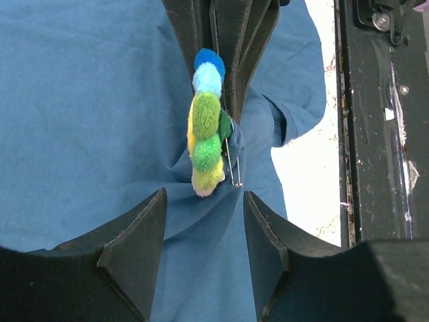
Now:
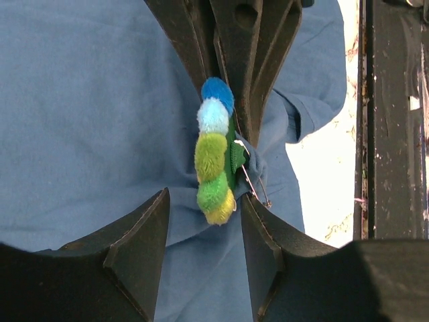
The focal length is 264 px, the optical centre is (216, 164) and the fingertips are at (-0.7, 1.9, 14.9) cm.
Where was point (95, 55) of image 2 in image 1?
[94, 67]
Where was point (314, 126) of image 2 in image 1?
[297, 132]
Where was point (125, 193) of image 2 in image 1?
[121, 194]
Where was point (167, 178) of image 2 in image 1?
[160, 178]
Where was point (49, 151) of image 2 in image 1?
[48, 154]
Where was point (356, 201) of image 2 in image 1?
[342, 205]
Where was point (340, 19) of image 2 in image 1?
[318, 40]
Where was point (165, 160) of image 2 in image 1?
[158, 161]
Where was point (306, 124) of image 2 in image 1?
[291, 129]
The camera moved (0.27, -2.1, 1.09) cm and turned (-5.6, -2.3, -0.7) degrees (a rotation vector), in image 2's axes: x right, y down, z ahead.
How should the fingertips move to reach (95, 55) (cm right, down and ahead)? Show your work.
Match in image 1: (94, 67)
Lens distortion: small
Without the rotation = (94, 67) rotated by (5.6, 2.3, 0.7) degrees = (103, 37)
Disparity in y = 37 − 55 = -18 px
Pixels from centre = 37 − 164 = -127 px
Depth = (focal length × move down − pixels from centre × move ahead) / disparity = (264 × (-2.1) − (-127) × 1.09) / (-18) = (-554.4 − (-138.43)) / (-18) = -415.97 / (-18) = 23.1 cm
Right of the camera ≈ -10.8 cm
Down from the camera ≈ -9.7 cm
Offset = (right, down, depth) − fingertips = (-10.8, -9.7, 23.1) − (-0.7, 1.9, 14.9) = (-10.1, -11.6, 8.2) cm
Is that point where the fingertips would close? no
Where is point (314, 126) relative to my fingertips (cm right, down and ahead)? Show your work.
Match in image 1: (297, 132)
Lens distortion: small
Without the rotation = (297, 132) rotated by (5.6, 2.3, 0.7) degrees = (311, 106)
Disparity in y = 106 − 126 = -20 px
Pixels from centre = 106 − 164 = -58 px
Depth = (focal length × move down − pixels from centre × move ahead) / disparity = (264 × (-2.1) − (-58) × 1.09) / (-20) = (-554.4 − (-63.22)) / (-20) = -491.18 / (-20) = 24.6 cm
Right of the camera = (x − centre x) × depth / focal length = (314 − 216) × 24.6 / 264 = 9.1 cm
Down from the camera = (y − centre y) × depth / focal length = (126 − 164) × 24.6 / 264 = -3.5 cm
Offset = (right, down, depth) − fingertips = (9.1, -3.5, 24.6) − (-0.7, 1.9, 14.9) = (9.8, -5.4, 9.7) cm
Is that point where the fingertips would close? no
